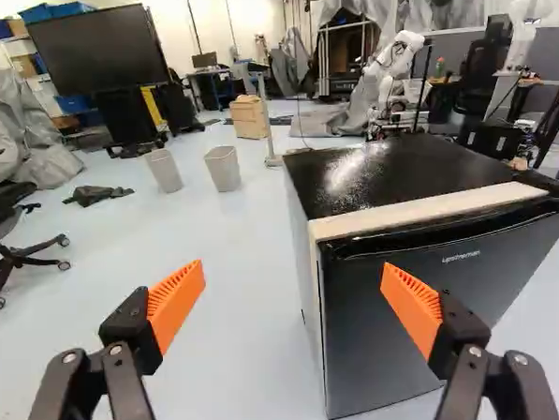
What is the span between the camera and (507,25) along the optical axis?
154.0 centimetres

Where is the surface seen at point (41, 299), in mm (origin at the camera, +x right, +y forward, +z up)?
(-1447, 1403, -546)

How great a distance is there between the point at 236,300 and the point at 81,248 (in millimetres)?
1462

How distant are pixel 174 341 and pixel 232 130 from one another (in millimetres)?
4147

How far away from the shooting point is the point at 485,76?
1791mm

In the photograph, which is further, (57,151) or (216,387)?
(57,151)

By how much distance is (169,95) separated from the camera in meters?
4.343

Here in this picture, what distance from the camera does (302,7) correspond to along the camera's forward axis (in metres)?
6.043

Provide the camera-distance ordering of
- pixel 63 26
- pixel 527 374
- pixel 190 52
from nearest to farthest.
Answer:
pixel 527 374, pixel 63 26, pixel 190 52

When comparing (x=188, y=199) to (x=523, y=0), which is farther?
(x=188, y=199)

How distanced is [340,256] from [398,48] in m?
2.516

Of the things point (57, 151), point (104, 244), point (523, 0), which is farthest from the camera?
point (57, 151)

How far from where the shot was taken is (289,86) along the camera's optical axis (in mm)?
6862

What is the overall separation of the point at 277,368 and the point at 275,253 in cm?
65.3

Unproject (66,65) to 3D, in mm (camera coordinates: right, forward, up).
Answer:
(-2633, 2900, 1787)

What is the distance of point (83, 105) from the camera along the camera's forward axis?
13.717 feet

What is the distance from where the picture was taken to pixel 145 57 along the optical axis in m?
2.960

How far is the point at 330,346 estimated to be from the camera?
455 mm

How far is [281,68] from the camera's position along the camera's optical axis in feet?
21.788

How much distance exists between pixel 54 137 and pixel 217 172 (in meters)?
2.833

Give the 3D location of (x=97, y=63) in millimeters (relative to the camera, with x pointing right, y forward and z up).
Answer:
(-2255, 2931, 1822)

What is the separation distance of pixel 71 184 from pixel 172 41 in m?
4.350
